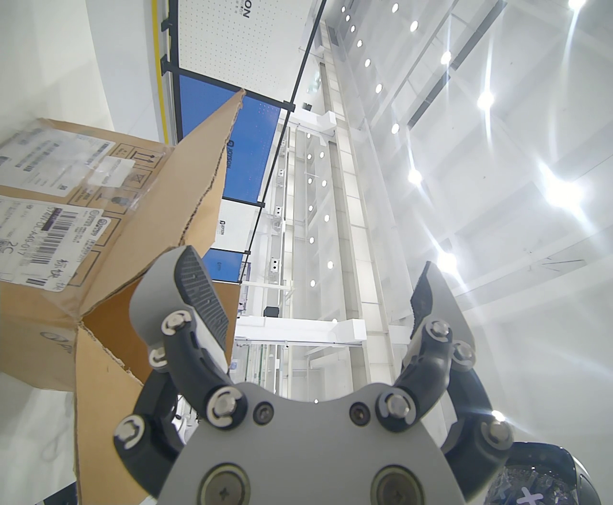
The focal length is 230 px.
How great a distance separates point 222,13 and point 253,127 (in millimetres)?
917

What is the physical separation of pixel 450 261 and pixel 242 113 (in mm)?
4334

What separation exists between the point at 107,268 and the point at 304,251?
7.41 meters

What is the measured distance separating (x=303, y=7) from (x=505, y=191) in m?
3.90

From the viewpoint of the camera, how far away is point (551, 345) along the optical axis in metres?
2.73

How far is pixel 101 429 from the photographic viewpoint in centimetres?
15.0

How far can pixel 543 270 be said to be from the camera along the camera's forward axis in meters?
3.16

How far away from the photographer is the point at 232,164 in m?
2.73

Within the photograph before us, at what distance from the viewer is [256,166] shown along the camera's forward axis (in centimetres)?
277.4

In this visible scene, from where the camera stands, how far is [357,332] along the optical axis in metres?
5.70

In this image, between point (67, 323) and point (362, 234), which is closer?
point (67, 323)

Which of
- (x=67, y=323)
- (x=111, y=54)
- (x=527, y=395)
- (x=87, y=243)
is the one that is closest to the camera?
(x=67, y=323)

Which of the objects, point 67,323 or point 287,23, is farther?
point 287,23

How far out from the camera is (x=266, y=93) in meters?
2.08

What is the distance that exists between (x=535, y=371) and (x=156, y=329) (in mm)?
4384

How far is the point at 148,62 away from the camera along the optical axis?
1.59 m

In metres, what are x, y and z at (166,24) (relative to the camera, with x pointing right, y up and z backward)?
(-1.100, 1.711, -1.555)

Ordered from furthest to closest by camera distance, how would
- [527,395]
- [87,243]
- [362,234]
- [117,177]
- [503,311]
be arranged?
[362,234]
[503,311]
[527,395]
[117,177]
[87,243]

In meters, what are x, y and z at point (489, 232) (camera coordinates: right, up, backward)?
(3.093, 0.364, -3.942)

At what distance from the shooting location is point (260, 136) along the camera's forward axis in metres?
2.44

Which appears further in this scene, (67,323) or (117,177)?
(117,177)

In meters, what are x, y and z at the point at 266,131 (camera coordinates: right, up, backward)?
(-0.494, 1.294, -2.400)

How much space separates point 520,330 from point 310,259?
17.665 feet
